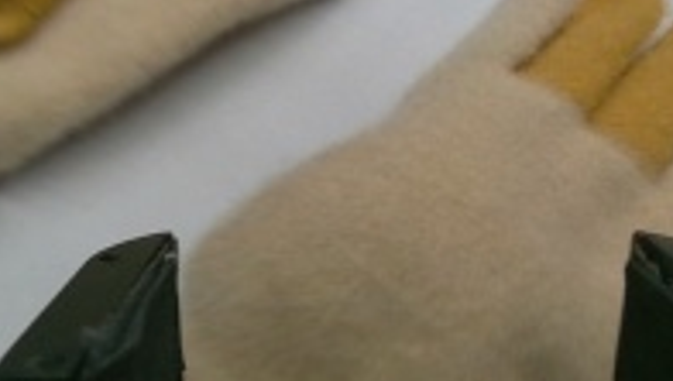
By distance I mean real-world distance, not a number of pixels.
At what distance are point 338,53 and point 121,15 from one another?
5.1 cm

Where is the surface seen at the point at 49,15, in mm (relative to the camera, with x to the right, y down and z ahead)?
(-63, -38, 167)

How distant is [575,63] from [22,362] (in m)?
0.135

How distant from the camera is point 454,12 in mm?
193

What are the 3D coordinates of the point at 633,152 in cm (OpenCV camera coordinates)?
(6.1, -0.8, 15.4)

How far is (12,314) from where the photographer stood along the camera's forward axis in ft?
0.462

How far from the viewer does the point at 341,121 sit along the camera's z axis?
0.562ft

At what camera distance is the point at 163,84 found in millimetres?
175

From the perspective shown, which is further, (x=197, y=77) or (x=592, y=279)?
(x=197, y=77)

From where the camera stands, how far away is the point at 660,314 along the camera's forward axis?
86 mm

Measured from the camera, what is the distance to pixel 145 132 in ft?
0.548

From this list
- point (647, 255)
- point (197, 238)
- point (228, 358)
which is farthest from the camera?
point (197, 238)

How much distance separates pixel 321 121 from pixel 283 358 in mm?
65

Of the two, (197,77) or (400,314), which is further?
(197,77)

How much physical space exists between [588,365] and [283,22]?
114 millimetres

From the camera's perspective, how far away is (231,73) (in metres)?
0.177

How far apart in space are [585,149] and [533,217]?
2.4 cm

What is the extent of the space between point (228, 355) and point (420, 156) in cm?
5.5

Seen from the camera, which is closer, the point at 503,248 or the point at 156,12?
the point at 503,248

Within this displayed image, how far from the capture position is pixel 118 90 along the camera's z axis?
0.510ft

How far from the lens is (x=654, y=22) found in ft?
0.576

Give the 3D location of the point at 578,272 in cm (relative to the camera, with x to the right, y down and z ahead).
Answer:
(4.1, 1.4, 12.5)

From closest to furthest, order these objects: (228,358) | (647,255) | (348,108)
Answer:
1. (647,255)
2. (228,358)
3. (348,108)
